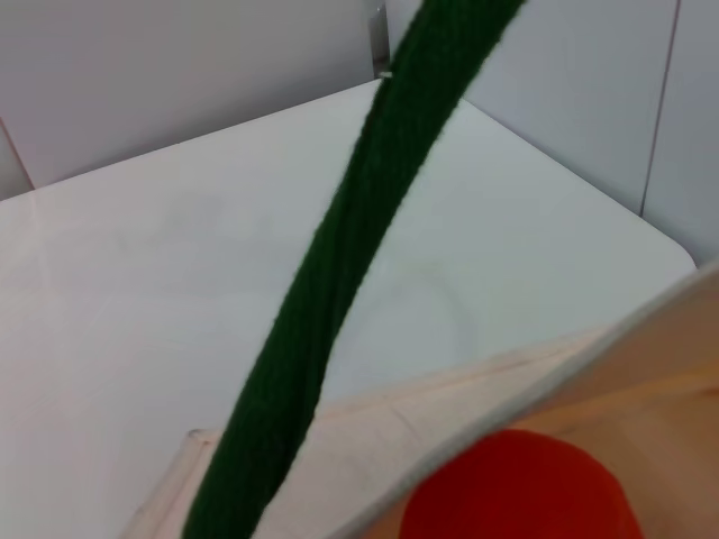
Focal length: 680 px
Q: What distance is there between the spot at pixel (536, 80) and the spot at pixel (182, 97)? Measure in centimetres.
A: around 34.8 cm
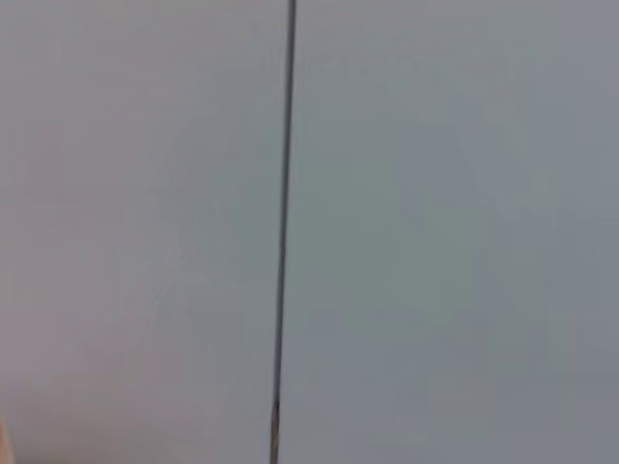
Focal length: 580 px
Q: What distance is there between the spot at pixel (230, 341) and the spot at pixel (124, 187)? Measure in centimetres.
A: around 10.9 cm
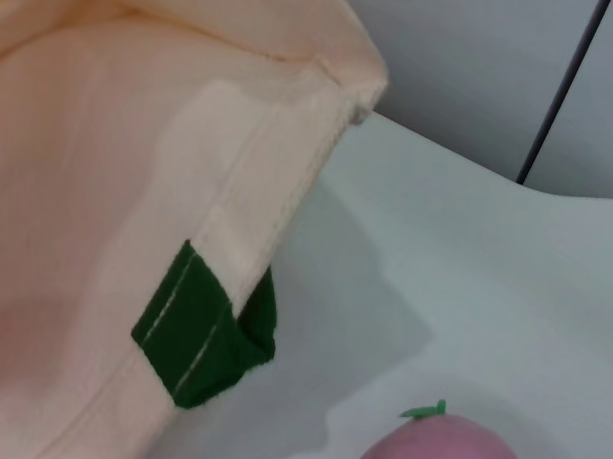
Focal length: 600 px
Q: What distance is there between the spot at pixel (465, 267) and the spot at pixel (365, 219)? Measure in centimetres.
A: around 4.9 cm
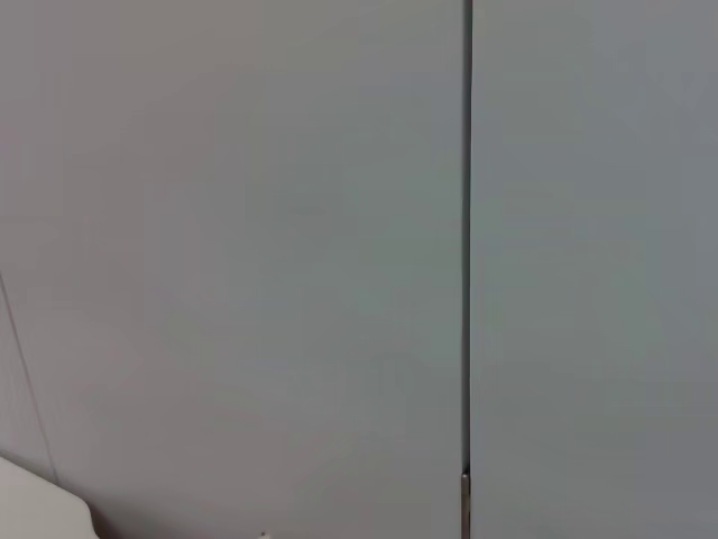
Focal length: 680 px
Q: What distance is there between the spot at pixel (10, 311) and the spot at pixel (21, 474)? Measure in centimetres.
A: around 16.6 cm
